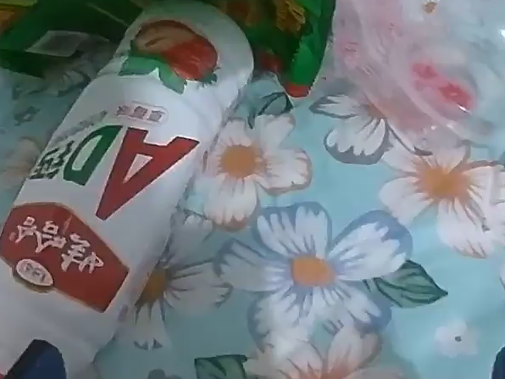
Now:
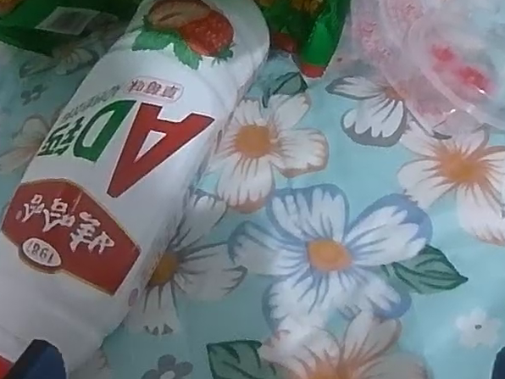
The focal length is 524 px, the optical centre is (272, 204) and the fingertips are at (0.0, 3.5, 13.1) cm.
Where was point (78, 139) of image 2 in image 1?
[68, 163]
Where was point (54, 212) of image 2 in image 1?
[46, 234]
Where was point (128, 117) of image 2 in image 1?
[115, 141]
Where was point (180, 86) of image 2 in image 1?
[165, 111]
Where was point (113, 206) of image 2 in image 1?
[102, 228]
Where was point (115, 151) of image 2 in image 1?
[103, 174]
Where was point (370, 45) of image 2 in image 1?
[353, 64]
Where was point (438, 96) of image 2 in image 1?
[419, 113]
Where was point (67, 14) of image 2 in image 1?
[58, 37]
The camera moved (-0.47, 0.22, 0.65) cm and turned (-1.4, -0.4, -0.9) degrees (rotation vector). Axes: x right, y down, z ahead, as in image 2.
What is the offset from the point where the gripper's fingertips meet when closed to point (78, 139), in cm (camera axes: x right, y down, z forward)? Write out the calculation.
Same point in image 1: (68, 163)
Lens distortion: too large to triangulate
Estimated depth ≈ 17.4 cm
Right of the camera ≈ -6.8 cm
Down from the camera ≈ -2.3 cm
From the fingertips = (right, down, depth) - fingertips = (-6.8, -2.3, 17.4) - (0.0, 3.5, 13.1) = (-6.8, -5.8, 4.3) cm
Would closing now pinch that exact spot? no
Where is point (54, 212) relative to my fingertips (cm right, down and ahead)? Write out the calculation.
Same point in image 1: (46, 234)
Lens distortion: too large to triangulate
Estimated depth ≈ 16.0 cm
Right of the camera ≈ -7.1 cm
Down from the camera ≈ 0.2 cm
From the fingertips = (right, down, depth) - fingertips = (-7.1, 0.2, 16.0) - (0.0, 3.5, 13.1) = (-7.1, -3.3, 2.9) cm
Would closing now pinch that exact spot? no
